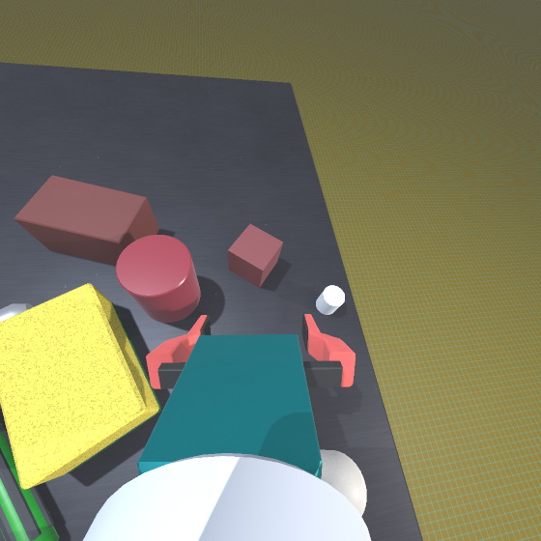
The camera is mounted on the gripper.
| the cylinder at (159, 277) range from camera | 16.4cm |
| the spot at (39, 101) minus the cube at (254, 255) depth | 10.0cm |
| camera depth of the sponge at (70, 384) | 14.5cm |
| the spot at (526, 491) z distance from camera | 80.0cm |
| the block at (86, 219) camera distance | 19.0cm |
